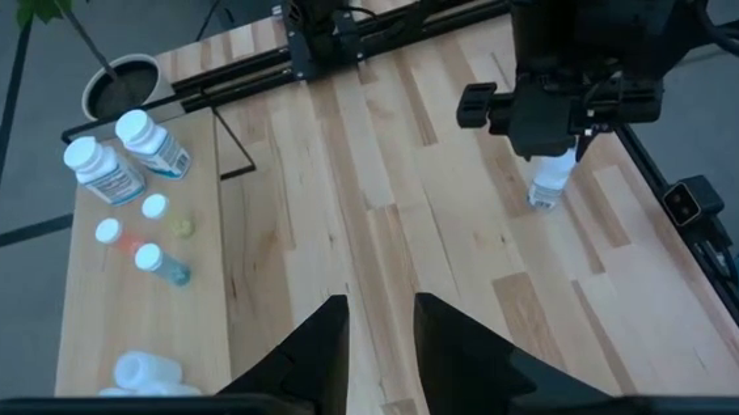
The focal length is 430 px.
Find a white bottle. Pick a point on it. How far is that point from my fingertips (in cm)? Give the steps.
Where the fingertips would meet: at (380, 314), depth ~ 11.0 cm
White bottle: at (148, 142), depth ~ 47.2 cm
Ahead = object depth - fingertip depth = 47.2 - 11.0 = 36.2 cm
Right of the fingertips ~ -22.5 cm
Down from the fingertips ~ -12.9 cm
Distance = sqrt(ahead**2 + right**2 + down**2) = sqrt(36.2**2 + (-22.5)**2 + (-12.9)**2) = 44.5 cm
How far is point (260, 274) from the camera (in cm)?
61.3
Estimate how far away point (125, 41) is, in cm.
222.5
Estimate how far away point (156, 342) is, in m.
0.438
